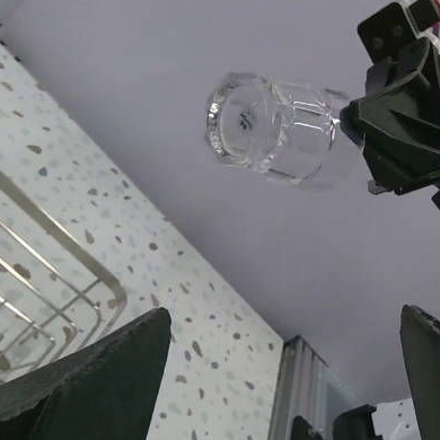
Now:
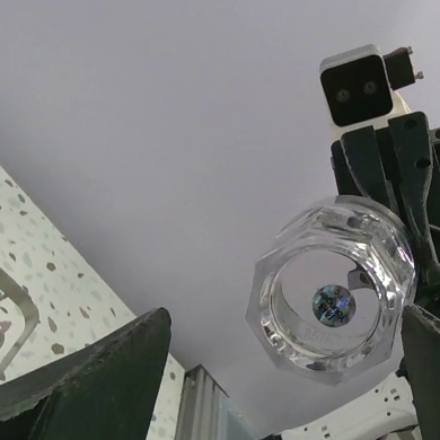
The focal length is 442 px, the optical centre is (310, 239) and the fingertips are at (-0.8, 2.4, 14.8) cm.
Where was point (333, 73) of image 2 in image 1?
[366, 26]
